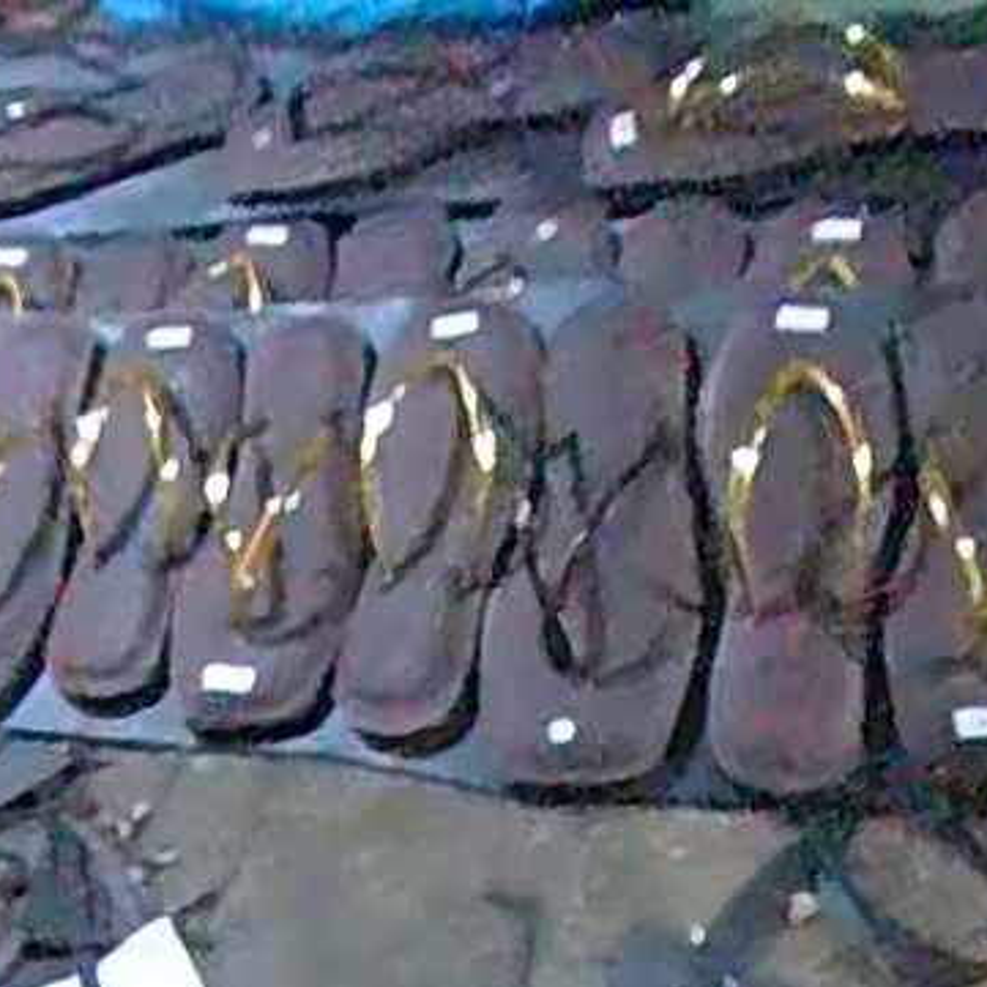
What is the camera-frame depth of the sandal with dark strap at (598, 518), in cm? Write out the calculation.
Edge pixels: (657, 305), (543, 789)
True size across the view ~ 24.3 cm
Size in pixels = sqrt((657 - 543)**2 + (789 - 305)**2) = 497 px
Focal length ~ 1790 px
Depth = focal length * true size / size in pixels = 1790 * 24.3 / 497 = 87.5 cm
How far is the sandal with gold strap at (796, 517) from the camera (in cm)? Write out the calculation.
Edge pixels: (796, 298), (796, 794)
True size across the view ~ 23.5 cm
Size in pixels = 794 - 298 = 496 px
Depth = focal length * true size / size in pixels = 1790 * 23.5 / 496 = 84.8 cm
